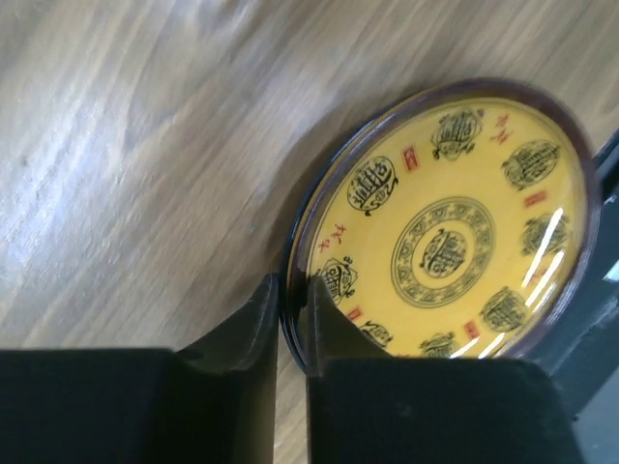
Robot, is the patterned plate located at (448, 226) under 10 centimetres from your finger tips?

yes

